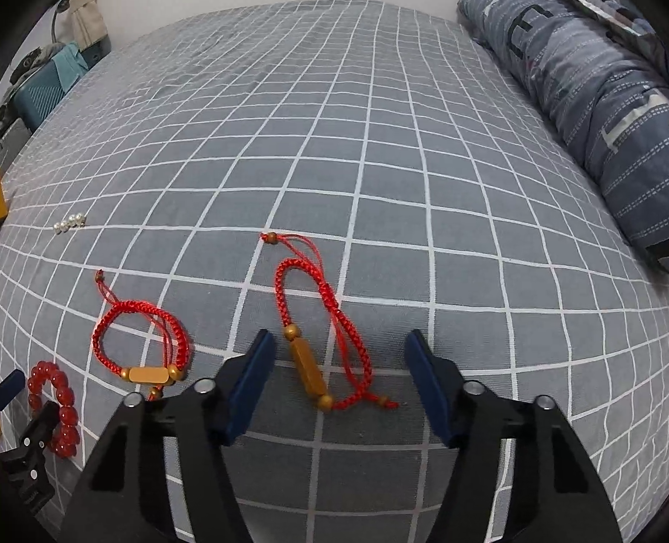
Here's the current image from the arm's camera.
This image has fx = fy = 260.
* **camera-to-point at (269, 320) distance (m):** 0.126
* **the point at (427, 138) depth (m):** 0.216
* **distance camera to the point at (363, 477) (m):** 0.090
